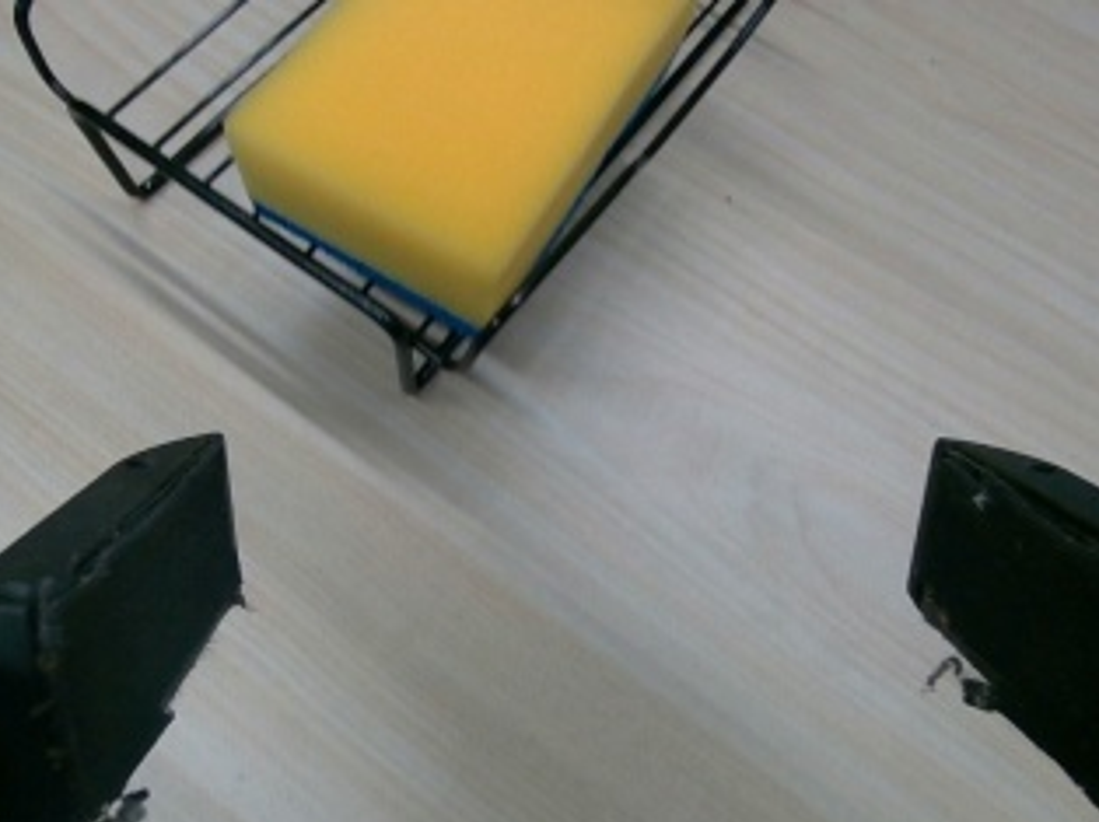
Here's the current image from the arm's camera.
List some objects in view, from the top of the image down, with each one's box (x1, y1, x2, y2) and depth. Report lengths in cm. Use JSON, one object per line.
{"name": "yellow sponge", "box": [224, 0, 693, 325], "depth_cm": 16.4}
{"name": "black wire rack", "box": [14, 0, 777, 392], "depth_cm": 25.6}

